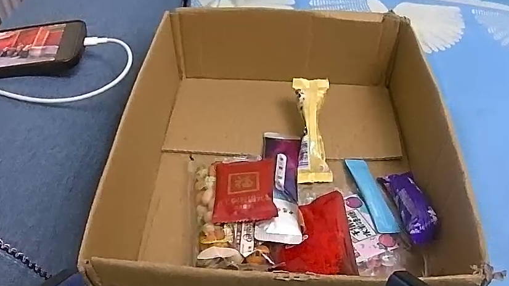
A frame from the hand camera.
One person says the phone is left of the red packet at (243, 194) in the camera view; another says right. Which word did the mistaken person use: left or right? Right.
Poking the phone so it moves away from the image's vertical centre line: right or left side? Right.
